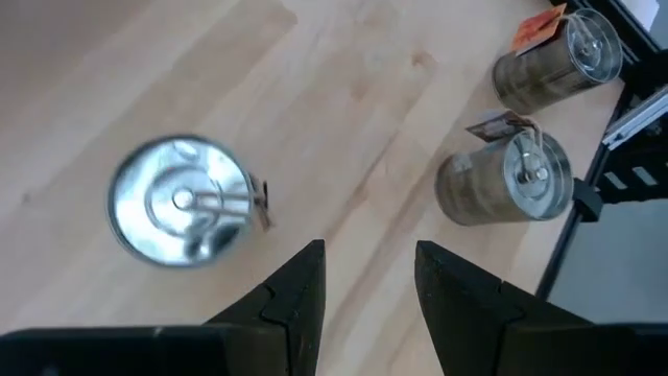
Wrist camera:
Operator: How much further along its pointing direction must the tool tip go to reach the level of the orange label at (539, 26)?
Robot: 27.8 centimeters
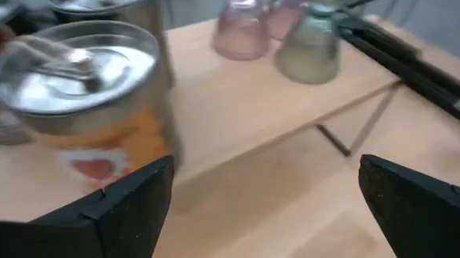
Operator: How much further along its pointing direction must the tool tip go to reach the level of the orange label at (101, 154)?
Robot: 2.4 centimeters
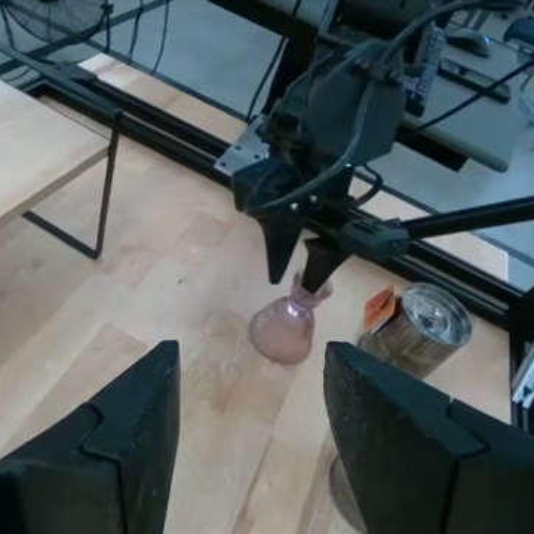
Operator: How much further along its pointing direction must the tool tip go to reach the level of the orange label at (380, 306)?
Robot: 35.7 centimeters
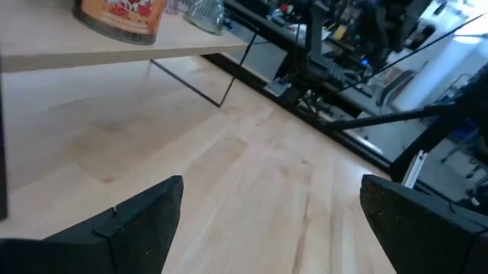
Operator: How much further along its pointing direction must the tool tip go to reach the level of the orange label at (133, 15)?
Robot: 14.9 centimeters
